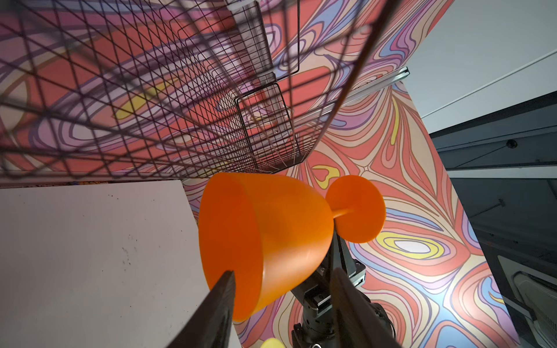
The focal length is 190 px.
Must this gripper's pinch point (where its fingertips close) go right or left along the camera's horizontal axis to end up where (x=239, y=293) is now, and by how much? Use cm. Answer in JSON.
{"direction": "left", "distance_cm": 2.5}

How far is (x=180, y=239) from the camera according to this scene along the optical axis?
633 mm

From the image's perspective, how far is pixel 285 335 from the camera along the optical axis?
2.501 ft

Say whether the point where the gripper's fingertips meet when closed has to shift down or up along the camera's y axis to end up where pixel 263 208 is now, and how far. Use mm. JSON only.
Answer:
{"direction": "up", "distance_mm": 32}

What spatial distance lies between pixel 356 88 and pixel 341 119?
0.383 ft

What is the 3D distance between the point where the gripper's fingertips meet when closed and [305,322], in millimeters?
235

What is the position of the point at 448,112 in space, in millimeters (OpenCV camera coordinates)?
(1680, -553, 1936)

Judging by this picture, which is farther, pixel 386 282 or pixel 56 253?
pixel 386 282

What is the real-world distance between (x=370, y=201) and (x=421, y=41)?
650 millimetres

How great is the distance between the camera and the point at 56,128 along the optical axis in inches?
11.80

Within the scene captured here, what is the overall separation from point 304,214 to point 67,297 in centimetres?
45.7

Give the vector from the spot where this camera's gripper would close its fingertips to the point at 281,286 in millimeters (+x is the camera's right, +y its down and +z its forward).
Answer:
(1, 9, 15)

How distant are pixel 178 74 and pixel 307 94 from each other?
0.40m

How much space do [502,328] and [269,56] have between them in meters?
1.12

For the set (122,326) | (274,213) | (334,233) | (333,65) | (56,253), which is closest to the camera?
(274,213)

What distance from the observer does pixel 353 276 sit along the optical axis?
0.25m

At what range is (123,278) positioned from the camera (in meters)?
0.42

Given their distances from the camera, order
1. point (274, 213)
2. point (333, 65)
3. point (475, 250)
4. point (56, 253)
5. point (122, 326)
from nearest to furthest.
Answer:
point (274, 213) → point (56, 253) → point (122, 326) → point (333, 65) → point (475, 250)

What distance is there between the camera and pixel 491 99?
5.029ft

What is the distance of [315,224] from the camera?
5.22 inches

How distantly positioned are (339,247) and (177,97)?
1.201 feet

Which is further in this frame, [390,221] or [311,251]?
[390,221]

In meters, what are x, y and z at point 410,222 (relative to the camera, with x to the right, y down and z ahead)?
(0.481, 0.177, 0.719)

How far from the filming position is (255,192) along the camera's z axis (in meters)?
0.11

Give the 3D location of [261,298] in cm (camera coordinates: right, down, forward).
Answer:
(-0.9, 6.0, 9.8)

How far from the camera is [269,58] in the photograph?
0.29m

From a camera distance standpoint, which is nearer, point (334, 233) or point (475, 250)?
point (334, 233)
